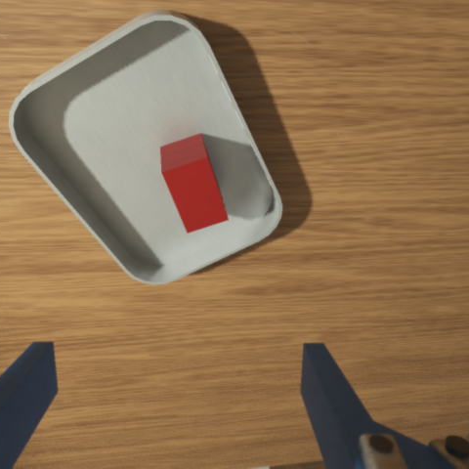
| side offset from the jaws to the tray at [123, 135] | left: 2.7 inches |
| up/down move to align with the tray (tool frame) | up: 2.7 inches |
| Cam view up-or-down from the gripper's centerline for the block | up |
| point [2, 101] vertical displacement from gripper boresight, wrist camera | up: 3.8 inches |
